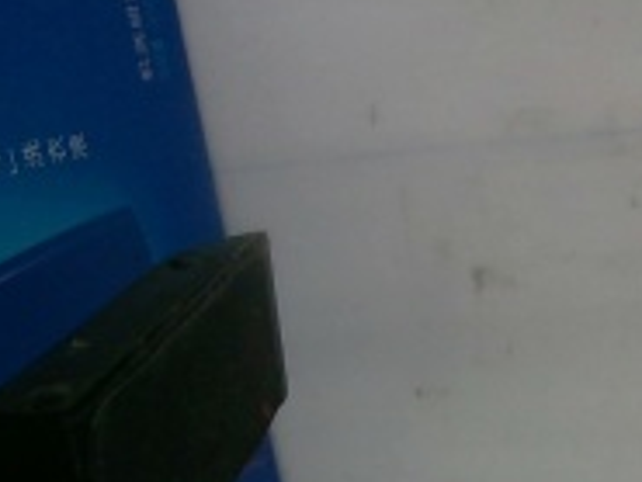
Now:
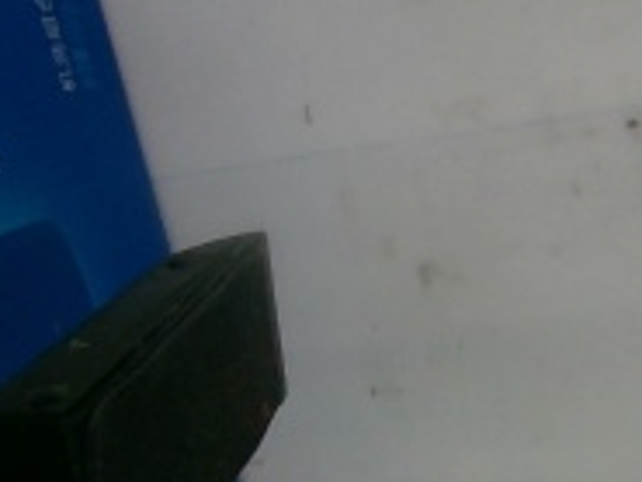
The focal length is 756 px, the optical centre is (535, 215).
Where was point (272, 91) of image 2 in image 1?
[339, 90]
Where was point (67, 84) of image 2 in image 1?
[145, 74]
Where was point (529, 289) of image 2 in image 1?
[580, 298]
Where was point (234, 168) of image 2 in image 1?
[295, 164]
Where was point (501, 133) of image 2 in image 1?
[563, 143]
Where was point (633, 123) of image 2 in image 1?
out of view
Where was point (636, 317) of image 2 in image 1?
out of view
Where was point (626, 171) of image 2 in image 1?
out of view
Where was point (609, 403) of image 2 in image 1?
out of view
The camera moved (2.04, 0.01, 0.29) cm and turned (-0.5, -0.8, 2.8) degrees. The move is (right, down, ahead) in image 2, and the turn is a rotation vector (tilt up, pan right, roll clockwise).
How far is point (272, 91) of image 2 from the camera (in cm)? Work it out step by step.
In image 1: (339, 90)
Lens distortion: small
With the camera's turn undone = (339, 90) rotated by (0.5, 0.8, -2.8) degrees = (344, 93)
Shift in x = 344 - 272 = 72 px
Pixels from centre = 344 - 535 = -191 px
Depth = (focal length * move right - pixels from centre * move ahead) / shift = (756 * 2.04 - (-191) * 0.29) / 72 = (1542.24 - (-55.39)) / 72 = 1597.63 / 72 = 22.2 cm
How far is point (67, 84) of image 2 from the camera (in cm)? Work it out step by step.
In image 1: (145, 74)
Lens distortion: small
With the camera's turn undone = (145, 74) rotated by (0.5, 0.8, -2.8) degrees = (151, 87)
Shift in x = 151 - 67 = 84 px
Pixels from centre = 151 - 535 = -384 px
Depth = (focal length * move right - pixels from centre * move ahead) / shift = (756 * 2.04 - (-384) * 0.29) / 84 = (1542.24 - (-111.36)) / 84 = 1653.6 / 84 = 19.7 cm
